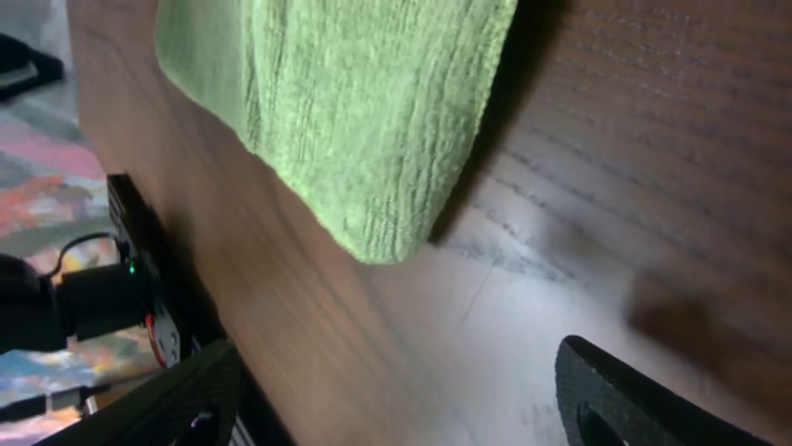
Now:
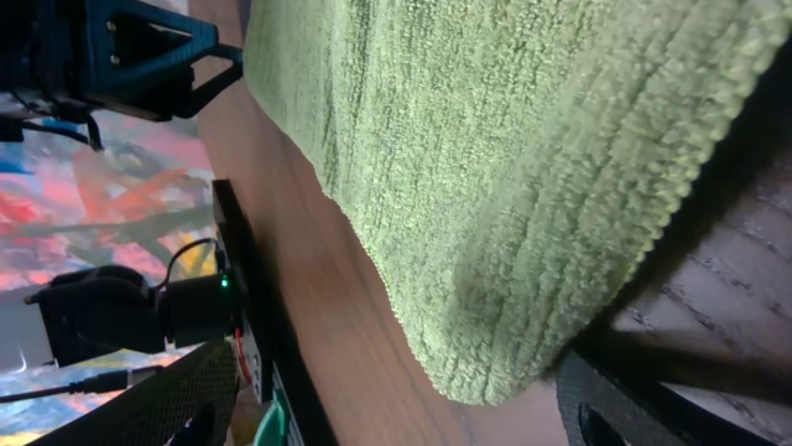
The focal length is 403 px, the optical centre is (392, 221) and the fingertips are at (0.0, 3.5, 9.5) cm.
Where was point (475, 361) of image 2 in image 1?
[386, 217]
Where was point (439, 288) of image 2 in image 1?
[357, 176]
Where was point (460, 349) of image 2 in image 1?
[375, 211]
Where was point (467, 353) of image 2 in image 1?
[379, 213]
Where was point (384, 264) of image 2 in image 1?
[308, 191]
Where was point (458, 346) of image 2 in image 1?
[373, 209]
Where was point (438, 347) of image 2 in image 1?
[358, 219]
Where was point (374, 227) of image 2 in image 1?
[297, 163]
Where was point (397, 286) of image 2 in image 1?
[321, 199]
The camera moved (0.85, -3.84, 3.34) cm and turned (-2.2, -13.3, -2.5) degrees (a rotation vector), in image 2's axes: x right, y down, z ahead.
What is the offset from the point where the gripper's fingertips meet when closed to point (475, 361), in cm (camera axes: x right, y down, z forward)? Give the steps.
In image 1: (386, 217)
Lens distortion: small
With the camera's turn undone = (386, 217) rotated by (2.2, 13.3, 2.5) degrees = (482, 203)
Shift in y = 203 − 361 = -158 px
Pixels from centre = 203 − 221 = -18 px
Depth = (focal length × move down − pixels from centre × move ahead) / shift = (403 × (-3.84) − (-18) × 3.34) / (-158) = (-1547.52 − (-60.12)) / (-158) = -1487.4 / (-158) = 9.4 cm
Right of the camera = (x − centre x) × depth / focal length = (475 − 392) × 9.4 / 403 = 1.9 cm
Down from the camera = (y − centre y) × depth / focal length = (361 − 221) × 9.4 / 403 = 3.3 cm
Offset = (right, down, depth) − fingertips = (1.9, 3.3, 9.4) − (0.0, 3.5, 9.5) = (1.9, -0.2, -0.1) cm
Would closing now pinch that exact spot? yes
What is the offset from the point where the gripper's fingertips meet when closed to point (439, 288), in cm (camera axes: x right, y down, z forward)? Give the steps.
In image 1: (357, 176)
Lens distortion: small
With the camera's turn undone = (357, 176) rotated by (2.2, 13.3, 2.5) degrees = (453, 160)
Shift in y = 160 − 288 = -128 px
Pixels from centre = 160 − 221 = -61 px
Depth = (focal length × move down − pixels from centre × move ahead) / shift = (403 × (-3.84) − (-61) × 3.34) / (-128) = (-1547.52 − (-203.74)) / (-128) = -1343.78 / (-128) = 10.5 cm
Right of the camera = (x − centre x) × depth / focal length = (439 − 392) × 10.5 / 403 = 1.2 cm
Down from the camera = (y − centre y) × depth / focal length = (288 − 221) × 10.5 / 403 = 1.7 cm
Offset = (right, down, depth) − fingertips = (1.2, 1.7, 10.5) − (0.0, 3.5, 9.5) = (1.2, -1.8, 1.0) cm
Would closing now pinch that exact spot? no
